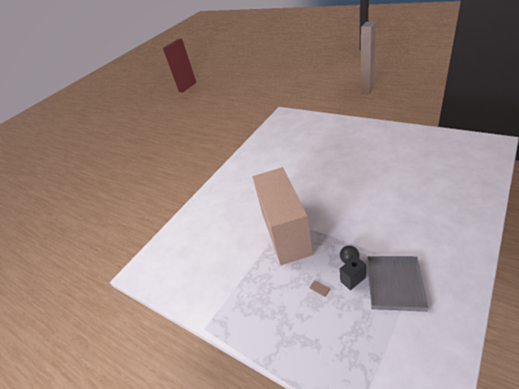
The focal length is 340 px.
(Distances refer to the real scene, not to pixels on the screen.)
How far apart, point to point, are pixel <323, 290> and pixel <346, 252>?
12.6 cm
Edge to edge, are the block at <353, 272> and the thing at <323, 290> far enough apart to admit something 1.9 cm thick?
Yes
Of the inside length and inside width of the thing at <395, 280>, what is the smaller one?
13.0 cm
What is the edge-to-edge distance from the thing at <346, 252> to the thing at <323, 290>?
8.6 cm
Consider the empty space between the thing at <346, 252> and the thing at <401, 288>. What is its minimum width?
2.1 cm
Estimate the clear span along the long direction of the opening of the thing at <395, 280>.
15.2 cm
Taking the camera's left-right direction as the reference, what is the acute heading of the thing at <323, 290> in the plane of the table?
39°
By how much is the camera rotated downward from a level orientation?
41°
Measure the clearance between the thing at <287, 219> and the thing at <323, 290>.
8.8 cm
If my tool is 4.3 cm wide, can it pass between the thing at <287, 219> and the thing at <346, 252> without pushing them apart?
Yes
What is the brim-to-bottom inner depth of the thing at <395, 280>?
1.6 cm
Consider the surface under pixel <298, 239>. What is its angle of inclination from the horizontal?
90°
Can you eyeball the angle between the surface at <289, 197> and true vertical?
90°
